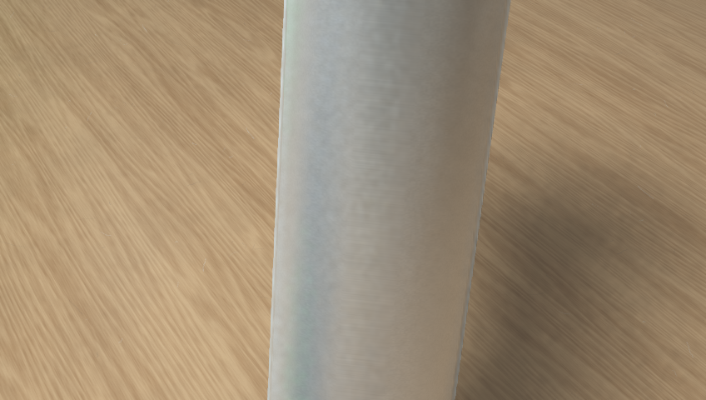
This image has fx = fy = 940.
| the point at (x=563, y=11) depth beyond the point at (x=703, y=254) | 37 cm |
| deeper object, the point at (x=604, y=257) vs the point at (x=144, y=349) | The point at (x=604, y=257) |
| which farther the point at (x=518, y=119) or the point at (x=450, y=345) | The point at (x=518, y=119) |
